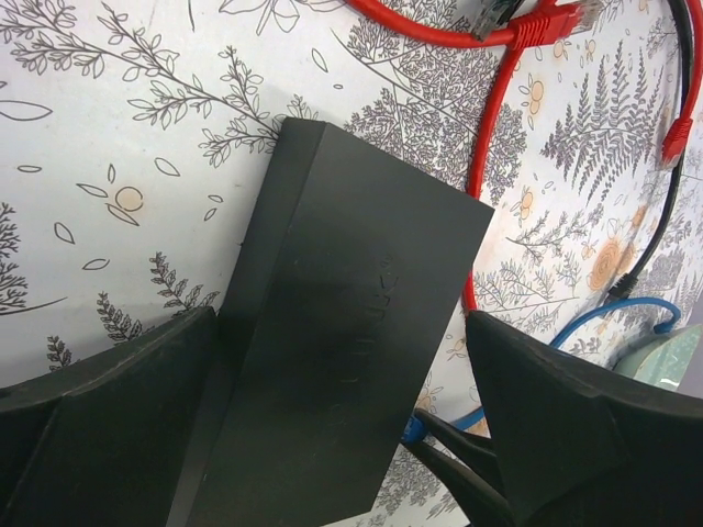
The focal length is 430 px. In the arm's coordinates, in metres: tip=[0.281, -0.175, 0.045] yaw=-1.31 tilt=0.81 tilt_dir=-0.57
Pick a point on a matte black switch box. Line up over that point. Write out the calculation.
Matte black switch box: pixel (359, 249)
Going straight down, the gripper lands at: (334, 316)
Error right in the picture ≈ 0.009 m
Error up in the picture ≈ 0.023 m
Picture right, in the arm's axes = (cos(yaw), sin(yaw)) = (cos(-1.31), sin(-1.31)) = (0.258, -0.966)
Picture up, in the arm's axes = (-sin(yaw), cos(yaw)) = (0.966, 0.258)
Move = error right · picture right + error up · picture up = 0.009 · (0.258, -0.966) + 0.023 · (0.966, 0.258) = (0.025, -0.003) m
Goal = tip + move = (0.281, -0.175) + (0.025, -0.003) = (0.306, -0.178) m
Length of the move = √(0.025² + (-0.003)²) = 0.025 m
Already lined up (within 0.02 m)? 0.025 ≥ 0.02, so no
